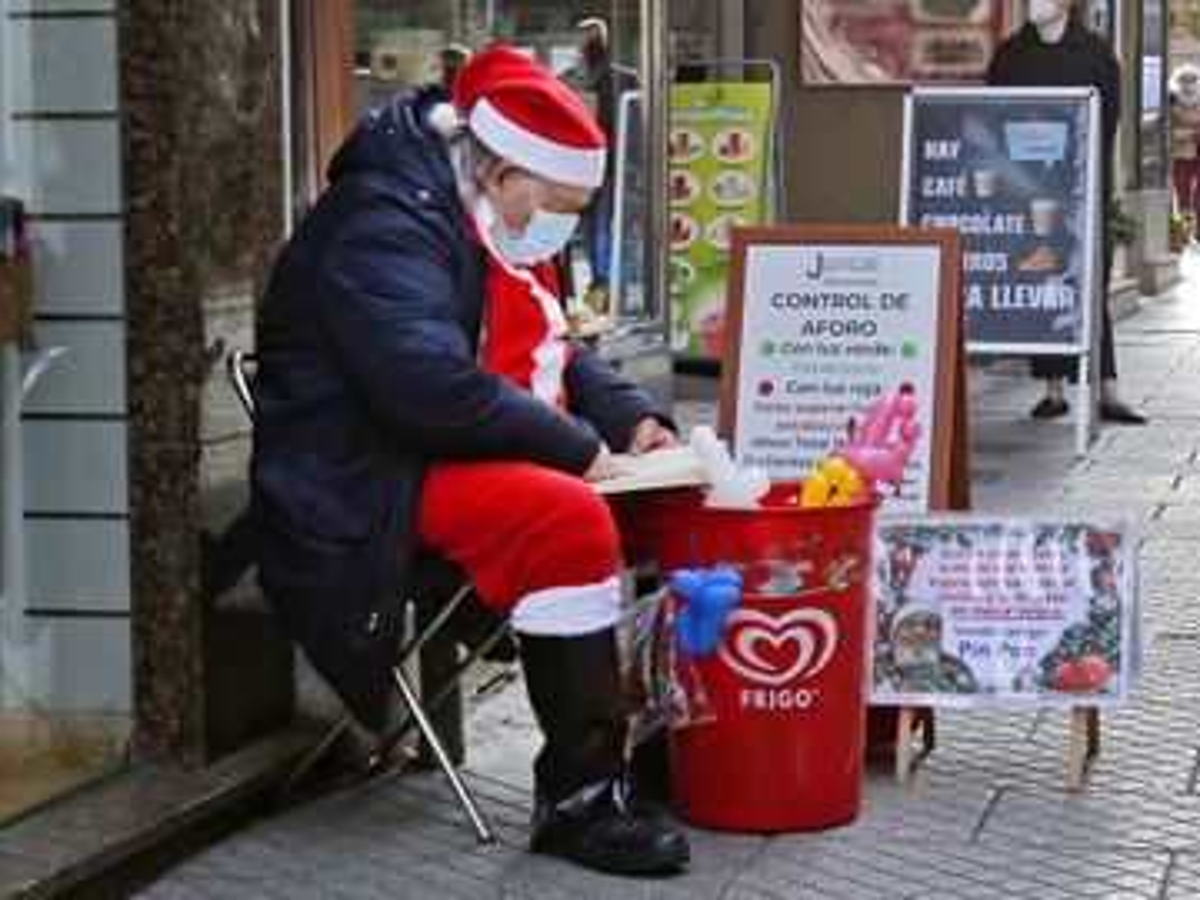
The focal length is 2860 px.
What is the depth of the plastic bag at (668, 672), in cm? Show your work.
Edges: (636, 600), (674, 730)
Actual size: about 25.5 cm
Apparent size = sqrt((674 - 636)^2 + (730 - 600)^2) = 135 px
Distance = focal length * actual size / apparent size = 2860 * 25.5 / 135 = 540.2 cm
